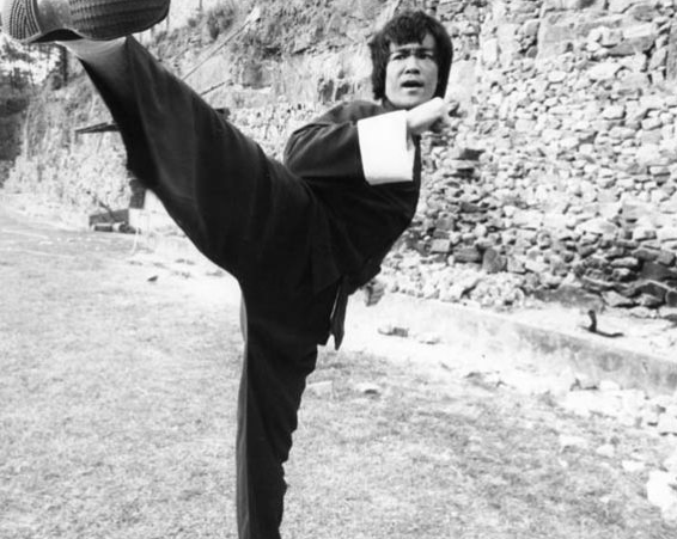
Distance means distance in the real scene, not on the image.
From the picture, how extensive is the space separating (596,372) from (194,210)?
2751 mm

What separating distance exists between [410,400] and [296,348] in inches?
63.8

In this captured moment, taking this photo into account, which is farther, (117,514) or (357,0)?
(357,0)

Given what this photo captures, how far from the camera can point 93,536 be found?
169 cm

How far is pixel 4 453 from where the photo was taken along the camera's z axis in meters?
2.13

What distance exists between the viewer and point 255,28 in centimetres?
714

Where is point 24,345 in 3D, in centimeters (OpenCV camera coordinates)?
(-164, 40, 339)

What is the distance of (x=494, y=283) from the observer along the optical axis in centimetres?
466

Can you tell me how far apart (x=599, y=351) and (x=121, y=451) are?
2263 millimetres

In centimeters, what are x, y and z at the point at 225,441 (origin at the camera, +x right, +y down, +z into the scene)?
(-40, 61, 234)

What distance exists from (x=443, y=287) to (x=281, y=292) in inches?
137

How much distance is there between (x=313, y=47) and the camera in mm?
6399

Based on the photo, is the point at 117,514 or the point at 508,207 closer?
the point at 117,514

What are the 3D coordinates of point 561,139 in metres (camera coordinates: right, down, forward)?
(1.48, -0.87, 4.52)

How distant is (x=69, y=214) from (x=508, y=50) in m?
8.37

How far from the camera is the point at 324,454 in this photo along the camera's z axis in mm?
2286

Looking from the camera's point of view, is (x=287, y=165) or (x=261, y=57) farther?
(x=261, y=57)

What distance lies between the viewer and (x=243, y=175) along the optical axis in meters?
1.07

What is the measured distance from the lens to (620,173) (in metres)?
4.24

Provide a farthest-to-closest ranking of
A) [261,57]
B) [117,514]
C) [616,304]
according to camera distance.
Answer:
[261,57], [616,304], [117,514]

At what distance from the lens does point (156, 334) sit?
12.7ft

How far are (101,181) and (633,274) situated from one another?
932cm

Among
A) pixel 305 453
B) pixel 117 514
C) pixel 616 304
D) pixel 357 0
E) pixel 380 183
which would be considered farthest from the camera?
pixel 357 0
